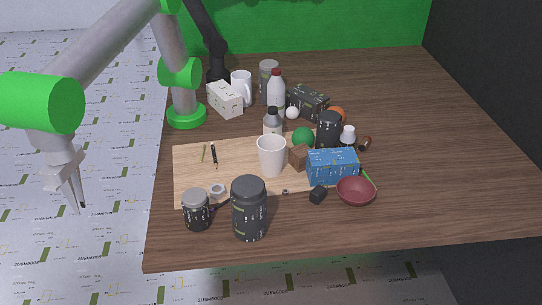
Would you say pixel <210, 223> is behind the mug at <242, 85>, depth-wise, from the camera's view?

nope

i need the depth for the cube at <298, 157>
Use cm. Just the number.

109.1

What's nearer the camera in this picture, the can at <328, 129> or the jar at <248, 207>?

jar

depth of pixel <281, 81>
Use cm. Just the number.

123.5

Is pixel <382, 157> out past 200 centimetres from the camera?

nope

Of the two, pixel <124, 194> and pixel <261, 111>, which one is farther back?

pixel <124, 194>

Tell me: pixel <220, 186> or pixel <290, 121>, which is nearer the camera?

pixel <220, 186>

